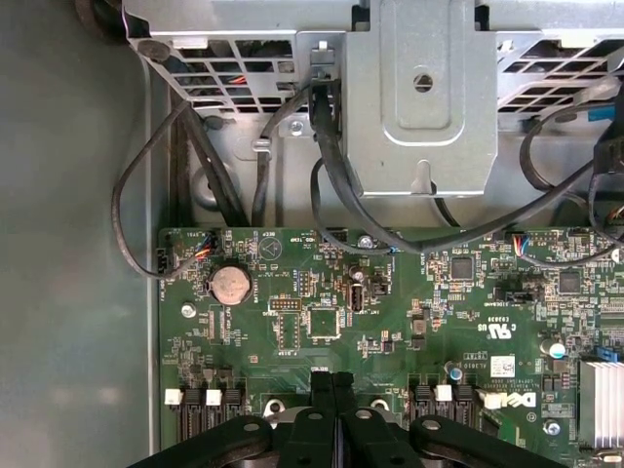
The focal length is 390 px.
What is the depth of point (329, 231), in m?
0.20
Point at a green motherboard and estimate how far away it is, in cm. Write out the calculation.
Position in the image: (276, 306)
Opposite edges: (160, 333), (616, 352)
Size in pixels = √((616 - 160)² + (352 - 333)²) = 456 px
Real size ≈ 24.1 cm
Distance from the camera = focal length × real size / size in pixels = 390 × 24.1 / 456 = 20.6 cm
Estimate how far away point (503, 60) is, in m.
0.14
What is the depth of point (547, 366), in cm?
20.6
